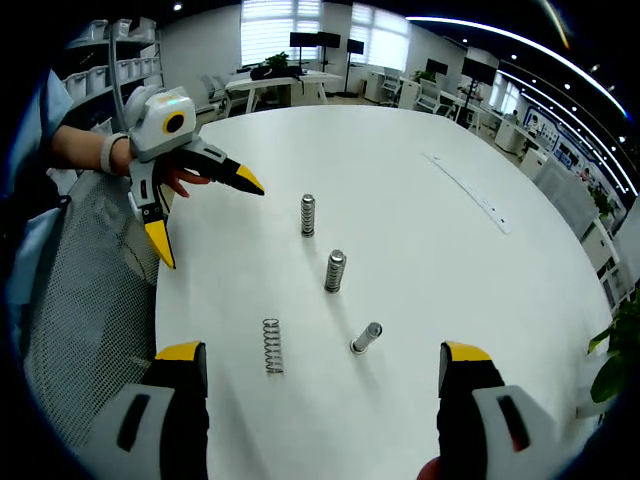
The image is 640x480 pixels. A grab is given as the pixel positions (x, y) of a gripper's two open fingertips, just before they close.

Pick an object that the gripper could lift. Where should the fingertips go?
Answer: [[310, 287], [356, 260]]

